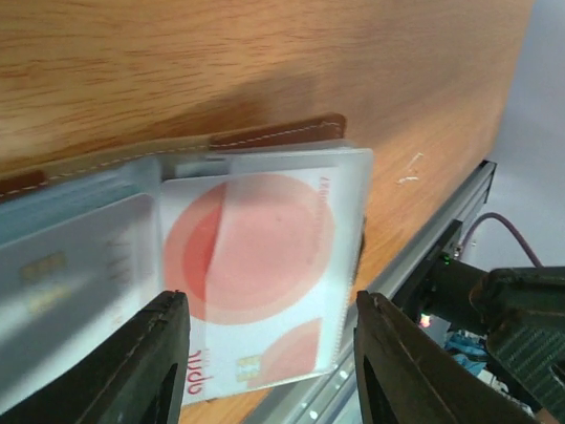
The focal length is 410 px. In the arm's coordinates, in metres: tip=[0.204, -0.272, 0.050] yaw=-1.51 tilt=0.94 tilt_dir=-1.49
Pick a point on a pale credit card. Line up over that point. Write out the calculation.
Pale credit card: pixel (51, 288)
Going straight down, the gripper lands at: (177, 262)
Offset right in the picture ≈ -0.033 m
Offset up in the picture ≈ 0.013 m, after correcting for the viewing angle (in raw pixels, the point is below the landing spot)
Picture right, in the arm's axes = (cos(yaw), sin(yaw)) = (cos(-1.51), sin(-1.51)) = (0.061, -0.998)
Picture up, in the arm's axes = (-sin(yaw), cos(yaw)) = (0.998, 0.061)
Move = offset right × picture right + offset up × picture up = -0.033 × (0.061, -0.998) + 0.013 × (0.998, 0.061) = (0.011, 0.034) m
New position = tip + move = (0.204, -0.272) + (0.011, 0.034) = (0.215, -0.238) m
Distance to move = √(0.011² + 0.034²) = 0.036 m
Lined up already (within 0.02 m)? 0.036 ≥ 0.02, so no
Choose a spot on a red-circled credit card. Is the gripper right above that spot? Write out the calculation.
Red-circled credit card: pixel (253, 256)
Going straight down, the gripper lands at: (177, 262)
Offset right in the picture ≈ 0.021 m
Offset up in the picture ≈ -0.005 m
Picture right, in the arm's axes = (cos(yaw), sin(yaw)) = (cos(-1.51), sin(-1.51)) = (0.061, -0.998)
Picture up, in the arm's axes = (-sin(yaw), cos(yaw)) = (0.998, 0.061)
Move = offset right × picture right + offset up × picture up = 0.021 × (0.061, -0.998) + (-0.005) × (0.998, 0.061) = (-0.004, -0.021) m
New position = tip + move = (0.204, -0.272) + (-0.004, -0.021) = (0.200, -0.293) m
Distance to move = √((-0.004)² + (-0.021)²) = 0.021 m
Lined up (within 0.02 m)? 0.021 ≥ 0.02, so no
